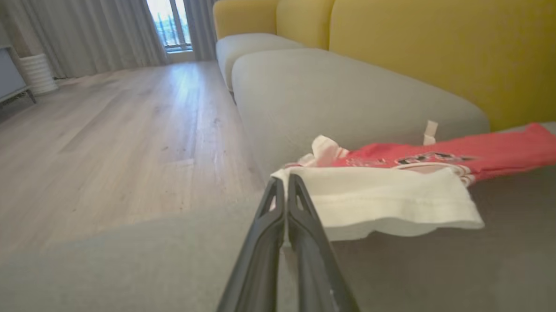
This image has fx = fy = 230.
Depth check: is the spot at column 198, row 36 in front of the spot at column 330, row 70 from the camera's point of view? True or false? False.
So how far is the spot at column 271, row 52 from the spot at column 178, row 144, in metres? 0.70 metres.
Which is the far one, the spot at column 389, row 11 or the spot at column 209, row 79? The spot at column 209, row 79.
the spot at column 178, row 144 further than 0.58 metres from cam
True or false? True.
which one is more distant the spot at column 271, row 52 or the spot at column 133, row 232 The spot at column 271, row 52.
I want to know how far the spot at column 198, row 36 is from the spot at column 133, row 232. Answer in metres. 3.36 metres.
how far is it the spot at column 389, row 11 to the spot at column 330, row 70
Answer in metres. 0.37 metres.
